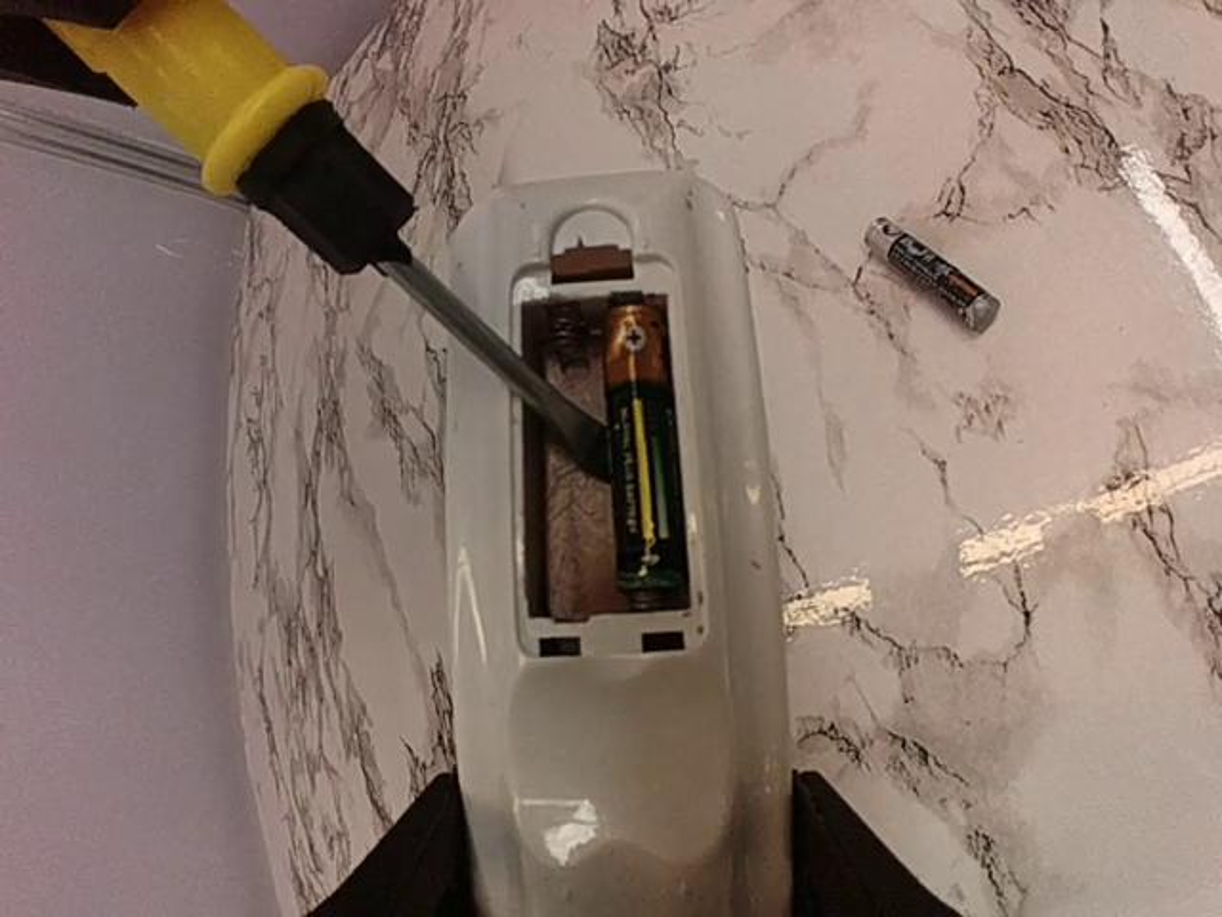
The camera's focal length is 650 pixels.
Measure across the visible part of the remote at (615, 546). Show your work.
True span ≈ 4.6 cm
Endpoints: (447, 554), (777, 540)
Span in pixels = √((777 - 447)² + (554 - 540)²) = 330 px
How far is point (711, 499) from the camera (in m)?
0.09
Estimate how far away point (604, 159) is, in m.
0.24
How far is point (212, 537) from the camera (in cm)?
51.7
